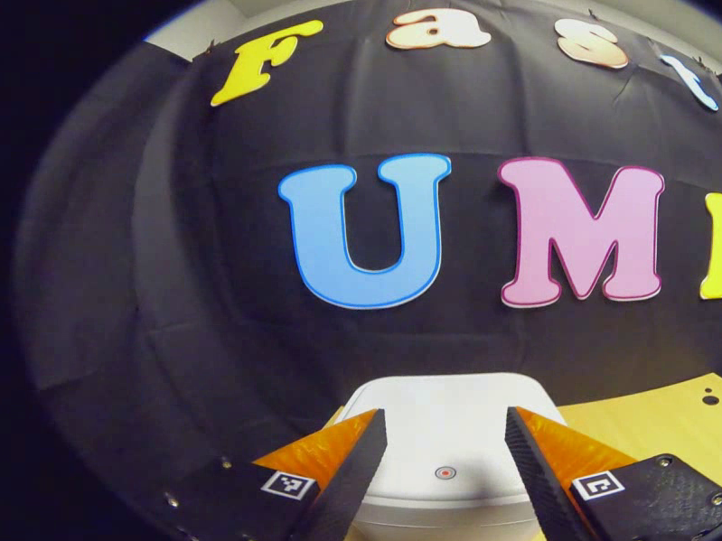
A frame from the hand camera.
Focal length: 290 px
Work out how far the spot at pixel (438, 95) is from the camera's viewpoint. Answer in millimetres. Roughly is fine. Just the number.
435

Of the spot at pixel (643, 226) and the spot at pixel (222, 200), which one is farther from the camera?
spot at pixel (222, 200)

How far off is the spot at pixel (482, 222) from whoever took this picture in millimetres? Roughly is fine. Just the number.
456

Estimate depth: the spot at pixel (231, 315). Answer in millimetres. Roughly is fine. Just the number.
661

